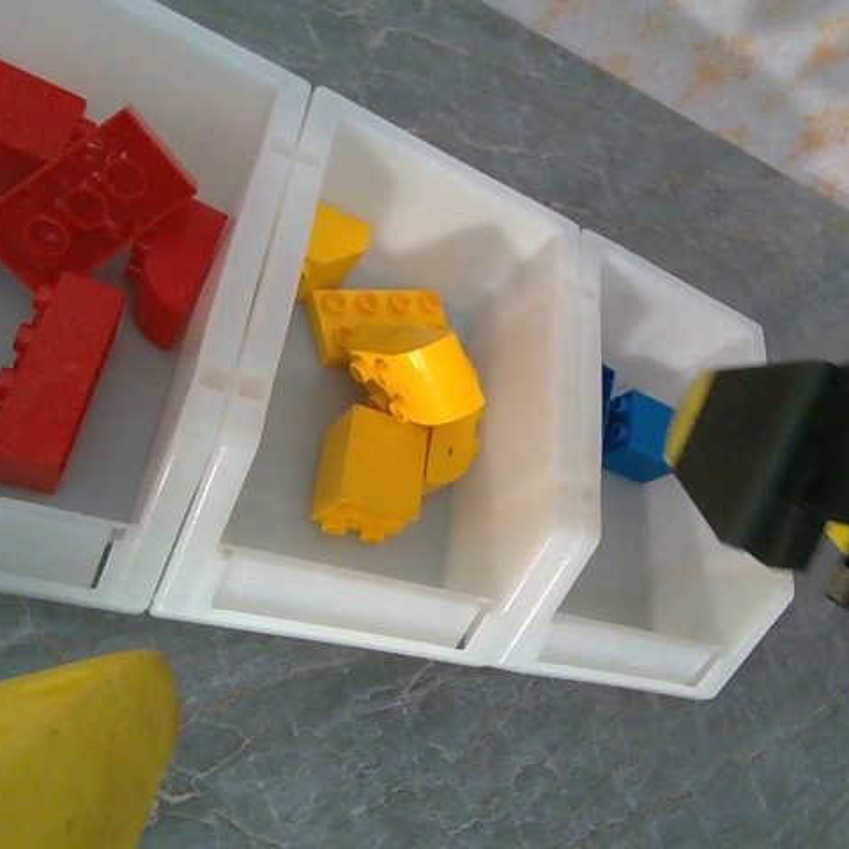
<question>Tool tip moves 0.3 m along its heading. Still short of the yellow lego at <372, 467> afterwards?</question>
<answer>no</answer>
<question>Fingertips to the blue lego at <639, 420>: how far? Report lengths in m.</question>
<answer>0.266</answer>
<question>Please report the left/right offset of the yellow lego at <372, 467> from the gripper. Report lengths in m. Positive means right.</question>
<answer>-0.051</answer>
